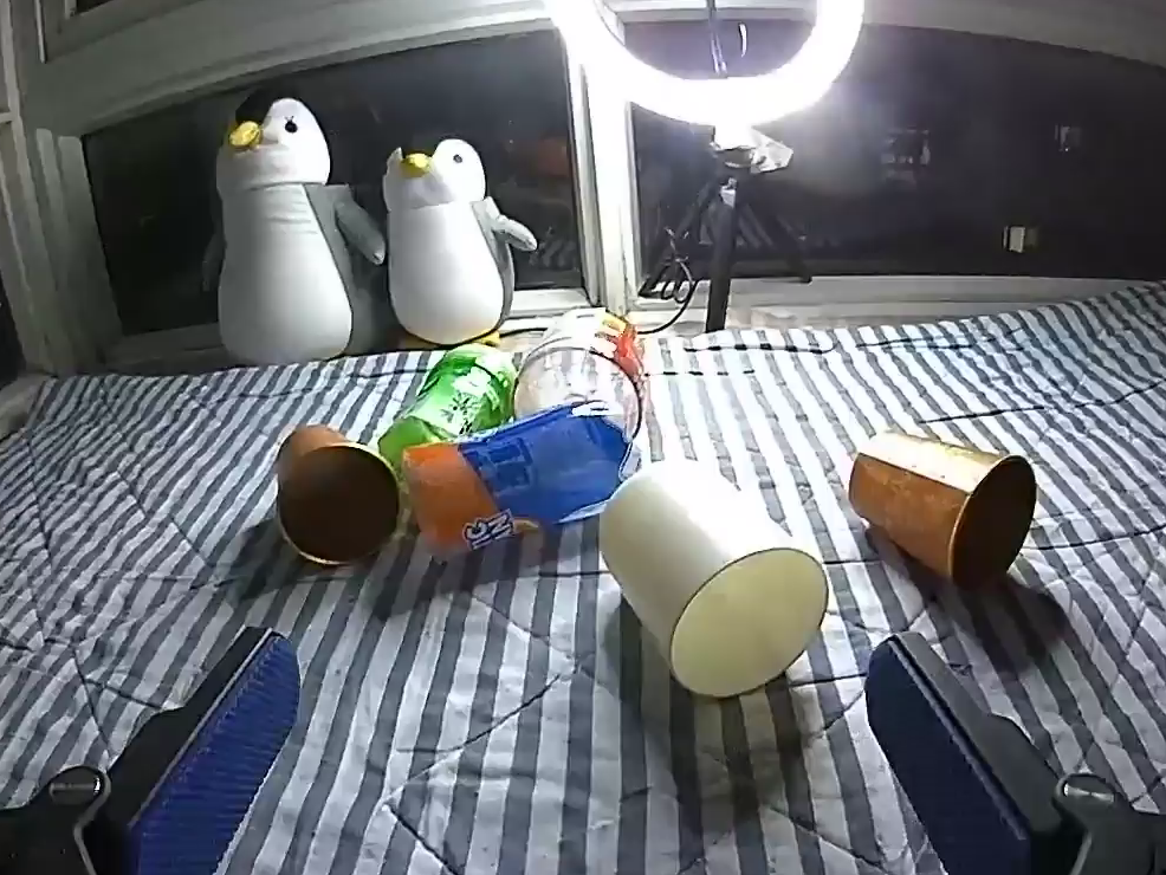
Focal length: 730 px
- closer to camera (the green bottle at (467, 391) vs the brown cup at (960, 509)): brown cup
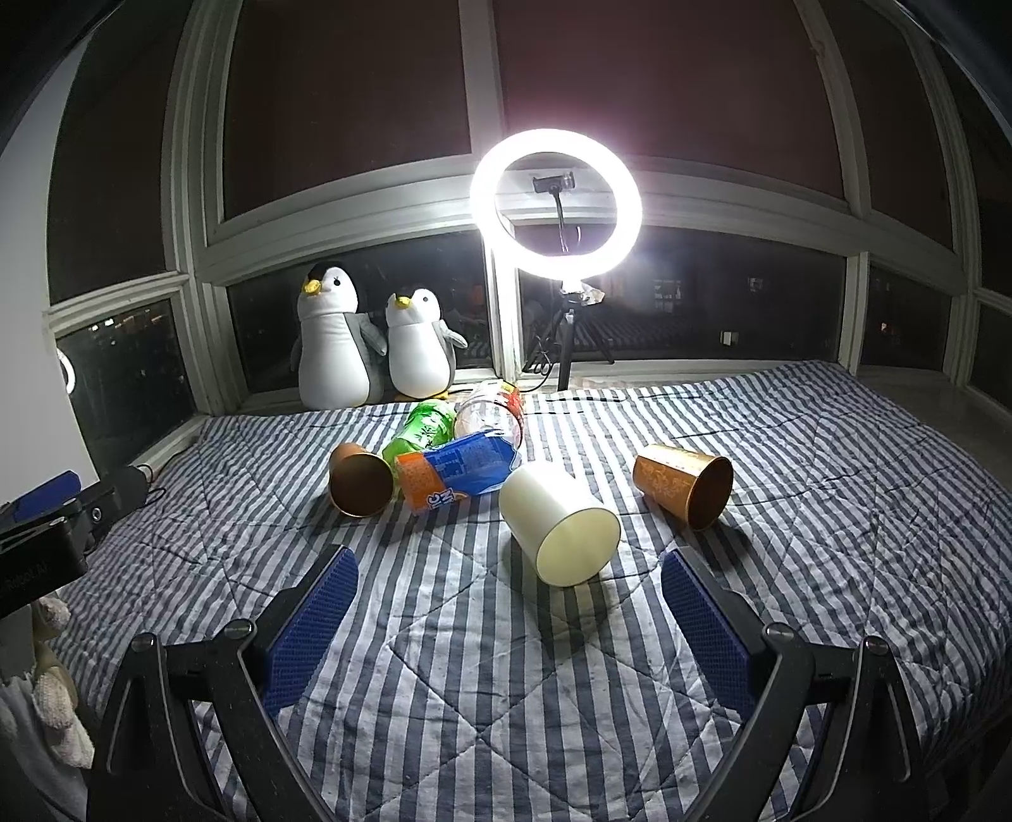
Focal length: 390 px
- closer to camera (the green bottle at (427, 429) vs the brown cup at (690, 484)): brown cup
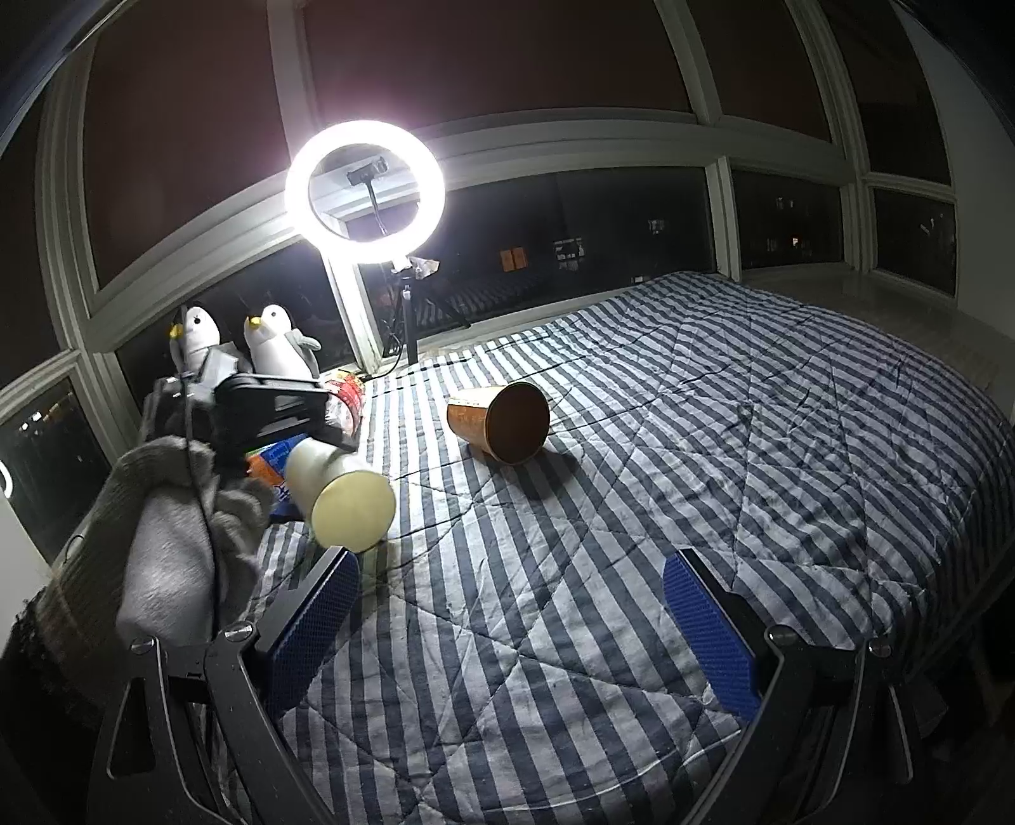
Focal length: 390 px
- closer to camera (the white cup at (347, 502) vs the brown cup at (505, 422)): white cup
